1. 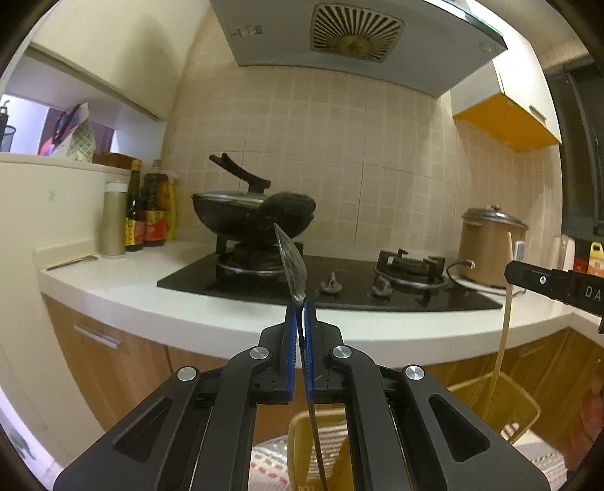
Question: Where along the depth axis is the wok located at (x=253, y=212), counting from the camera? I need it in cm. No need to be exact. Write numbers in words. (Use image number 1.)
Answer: forty-two centimetres

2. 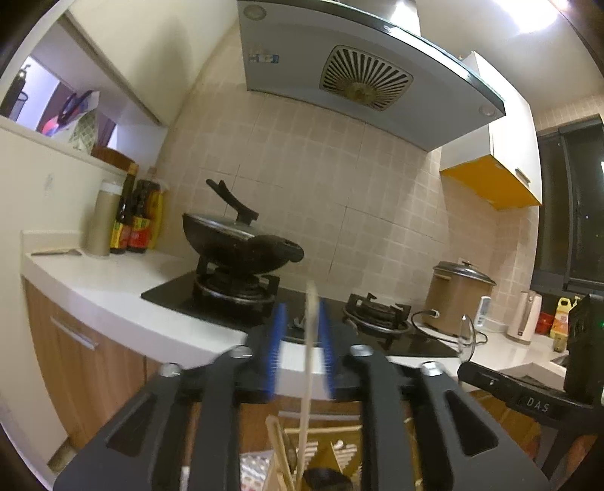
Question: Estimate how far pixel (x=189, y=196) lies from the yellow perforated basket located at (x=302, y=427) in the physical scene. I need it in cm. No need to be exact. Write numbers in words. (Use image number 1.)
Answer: eighty-nine centimetres

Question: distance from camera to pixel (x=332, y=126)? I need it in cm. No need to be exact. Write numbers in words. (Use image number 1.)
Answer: seventy-eight centimetres

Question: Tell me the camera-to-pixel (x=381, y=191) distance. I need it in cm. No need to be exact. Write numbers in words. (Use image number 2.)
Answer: ninety-one centimetres

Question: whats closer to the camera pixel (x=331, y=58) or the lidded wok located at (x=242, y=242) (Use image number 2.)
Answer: the lidded wok located at (x=242, y=242)

